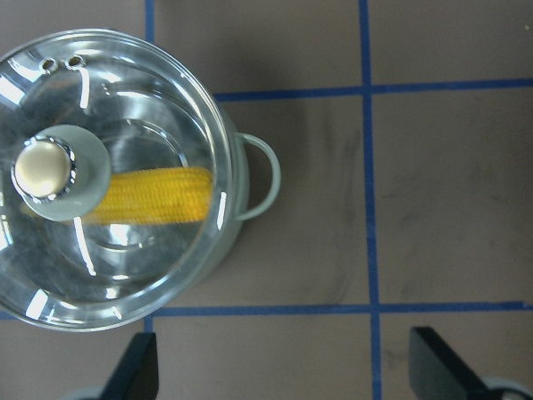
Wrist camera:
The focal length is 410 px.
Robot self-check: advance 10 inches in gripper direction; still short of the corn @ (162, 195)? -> no
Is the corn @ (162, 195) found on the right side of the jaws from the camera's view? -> no
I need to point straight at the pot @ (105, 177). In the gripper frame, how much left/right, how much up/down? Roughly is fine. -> left by 4 inches and up by 2 inches
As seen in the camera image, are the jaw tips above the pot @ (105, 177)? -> no
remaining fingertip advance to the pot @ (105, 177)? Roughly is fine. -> 5 inches
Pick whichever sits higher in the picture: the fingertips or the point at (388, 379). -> the fingertips
